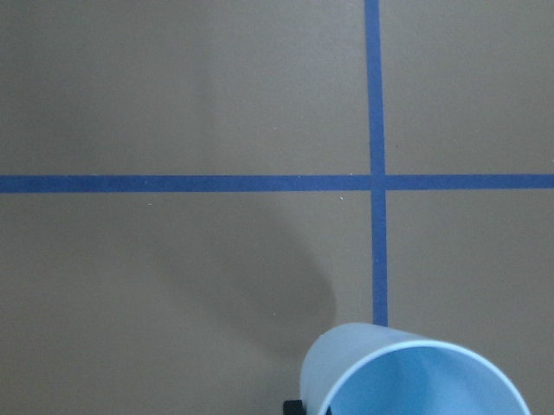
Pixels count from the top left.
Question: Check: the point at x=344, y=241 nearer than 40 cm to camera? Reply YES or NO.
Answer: YES

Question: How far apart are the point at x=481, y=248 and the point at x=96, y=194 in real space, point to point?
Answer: ~24.7 cm

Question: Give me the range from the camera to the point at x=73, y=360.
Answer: 23.1 cm from the camera.

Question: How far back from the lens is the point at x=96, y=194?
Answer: Estimated at 23.3 cm.

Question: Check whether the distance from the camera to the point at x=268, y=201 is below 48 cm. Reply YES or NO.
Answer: YES

